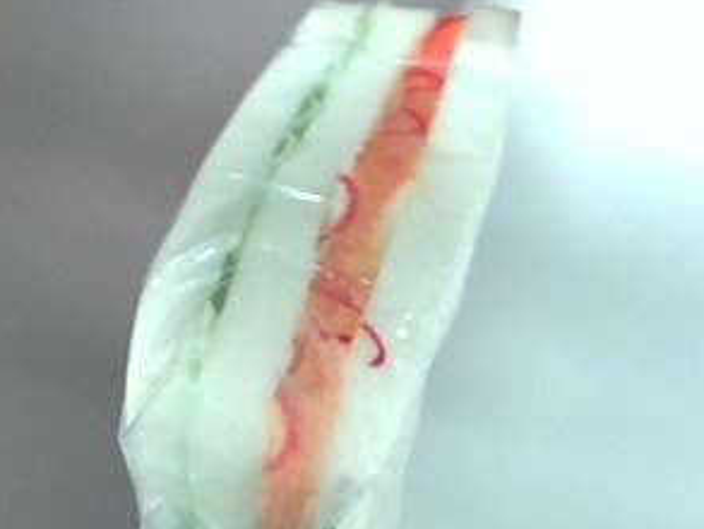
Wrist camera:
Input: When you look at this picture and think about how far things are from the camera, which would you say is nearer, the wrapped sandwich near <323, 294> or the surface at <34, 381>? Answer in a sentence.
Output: Pretty sure it's the wrapped sandwich near <323, 294>.
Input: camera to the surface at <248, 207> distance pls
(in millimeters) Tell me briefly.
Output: Maybe 147 mm.
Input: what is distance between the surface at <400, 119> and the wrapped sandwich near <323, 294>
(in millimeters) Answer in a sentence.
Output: It comes to 40 mm.
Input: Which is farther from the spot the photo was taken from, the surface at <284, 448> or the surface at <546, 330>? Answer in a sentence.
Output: The surface at <546, 330> is farther.
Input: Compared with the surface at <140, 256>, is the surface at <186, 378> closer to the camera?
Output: yes
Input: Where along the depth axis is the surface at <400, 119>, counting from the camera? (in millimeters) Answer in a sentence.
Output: It's roughly 162 mm from the lens.
